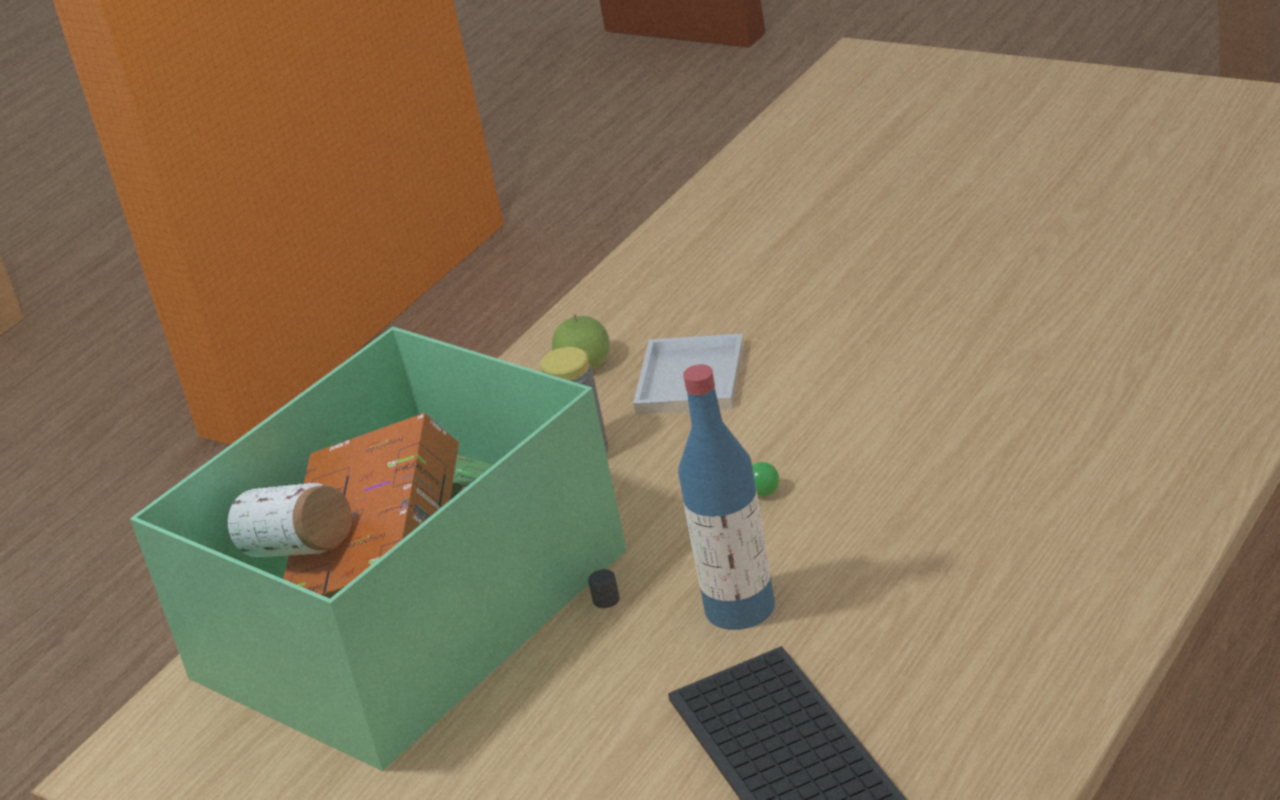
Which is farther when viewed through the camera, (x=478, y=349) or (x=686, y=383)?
(x=478, y=349)

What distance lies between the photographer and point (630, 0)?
16.757 ft

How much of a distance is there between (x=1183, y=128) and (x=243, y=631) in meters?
1.54

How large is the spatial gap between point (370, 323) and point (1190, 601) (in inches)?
88.51

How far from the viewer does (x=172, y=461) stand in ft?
12.96

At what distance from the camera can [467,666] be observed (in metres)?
2.29

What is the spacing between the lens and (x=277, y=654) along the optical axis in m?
2.23

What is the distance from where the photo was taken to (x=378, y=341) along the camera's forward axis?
249.7 centimetres

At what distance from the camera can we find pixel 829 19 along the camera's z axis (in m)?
5.06

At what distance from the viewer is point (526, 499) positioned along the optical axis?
2.30 meters

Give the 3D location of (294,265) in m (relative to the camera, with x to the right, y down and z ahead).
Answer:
(-0.623, -0.243, 3.966)

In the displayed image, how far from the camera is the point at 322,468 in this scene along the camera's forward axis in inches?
94.24

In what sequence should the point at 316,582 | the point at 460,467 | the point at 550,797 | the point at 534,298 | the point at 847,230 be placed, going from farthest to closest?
the point at 534,298 > the point at 847,230 > the point at 460,467 > the point at 316,582 > the point at 550,797

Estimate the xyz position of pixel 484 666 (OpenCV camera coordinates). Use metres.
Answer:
(-0.163, 0.280, 2.309)

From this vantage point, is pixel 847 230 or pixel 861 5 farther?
pixel 861 5

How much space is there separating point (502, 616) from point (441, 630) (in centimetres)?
9.3

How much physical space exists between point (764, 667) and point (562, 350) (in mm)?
522
